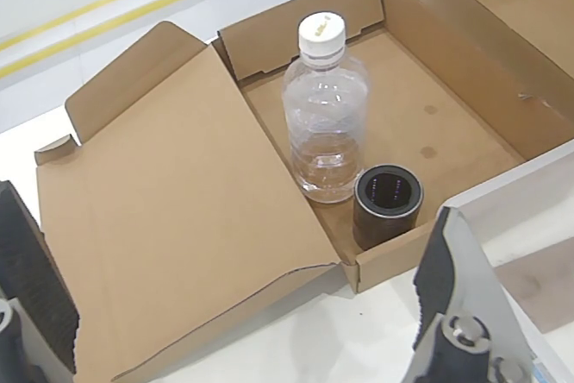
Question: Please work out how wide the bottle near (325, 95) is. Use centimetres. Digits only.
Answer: 6.0

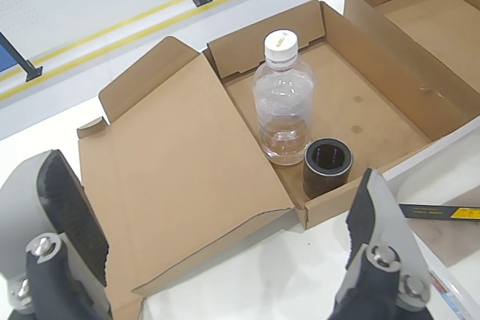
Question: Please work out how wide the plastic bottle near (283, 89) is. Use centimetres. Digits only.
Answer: 6.0

